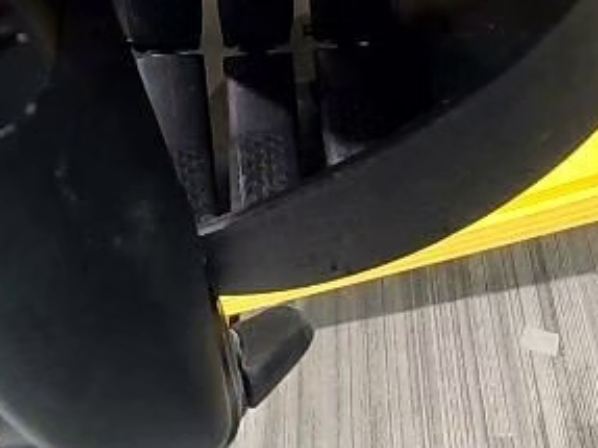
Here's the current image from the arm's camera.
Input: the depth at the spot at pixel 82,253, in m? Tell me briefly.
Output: The camera sees the spot at pixel 82,253 at a depth of 0.075m.
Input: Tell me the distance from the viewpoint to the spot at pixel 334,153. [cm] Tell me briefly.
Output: From where the picture was taken, the spot at pixel 334,153 is about 11.5cm away.
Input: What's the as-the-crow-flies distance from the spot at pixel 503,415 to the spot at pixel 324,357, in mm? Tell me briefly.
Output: The spot at pixel 503,415 and the spot at pixel 324,357 are 286mm apart.
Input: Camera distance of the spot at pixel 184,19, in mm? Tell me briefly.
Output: From the lens, the spot at pixel 184,19 is about 118mm away.
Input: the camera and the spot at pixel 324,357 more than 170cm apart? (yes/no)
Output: no
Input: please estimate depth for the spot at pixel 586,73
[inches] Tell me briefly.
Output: Relative to the camera, the spot at pixel 586,73 sits at a depth of 3.9in.
